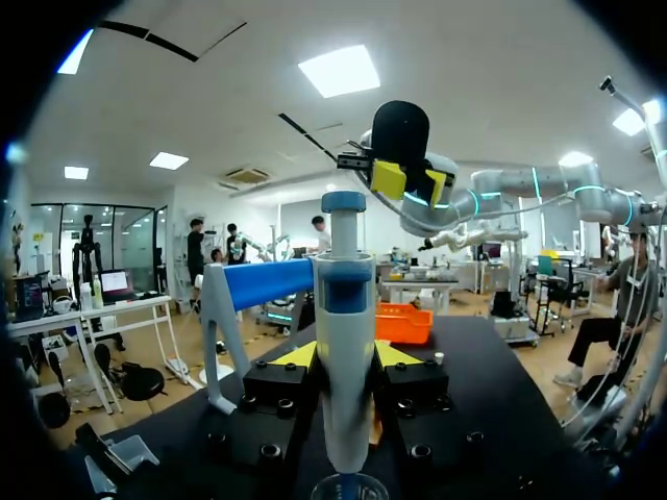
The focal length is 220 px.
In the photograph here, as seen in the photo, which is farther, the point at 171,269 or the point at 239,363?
the point at 171,269

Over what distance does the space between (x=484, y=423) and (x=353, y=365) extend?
0.353m

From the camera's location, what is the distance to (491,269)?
418.6 centimetres

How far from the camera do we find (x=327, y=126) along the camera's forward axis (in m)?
2.465

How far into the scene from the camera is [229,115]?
1.874 m

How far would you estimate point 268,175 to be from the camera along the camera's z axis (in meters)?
4.098

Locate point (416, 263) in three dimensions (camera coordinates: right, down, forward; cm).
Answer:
(85.8, 2.4, 253.8)

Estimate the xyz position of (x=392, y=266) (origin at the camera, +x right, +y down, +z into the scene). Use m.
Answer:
(0.918, 0.098, 4.149)

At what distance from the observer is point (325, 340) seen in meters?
0.096

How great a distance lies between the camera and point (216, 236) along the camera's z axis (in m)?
4.575

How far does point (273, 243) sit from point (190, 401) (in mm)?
3167

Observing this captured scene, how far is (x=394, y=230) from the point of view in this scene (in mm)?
5328

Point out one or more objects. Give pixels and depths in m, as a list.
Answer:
- pipette (344,314): 0.093 m

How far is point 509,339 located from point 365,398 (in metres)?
2.474

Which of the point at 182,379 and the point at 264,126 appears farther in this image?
the point at 264,126

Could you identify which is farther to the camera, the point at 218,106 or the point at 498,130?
the point at 498,130

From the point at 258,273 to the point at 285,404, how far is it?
1.000ft

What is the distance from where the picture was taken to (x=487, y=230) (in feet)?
5.313
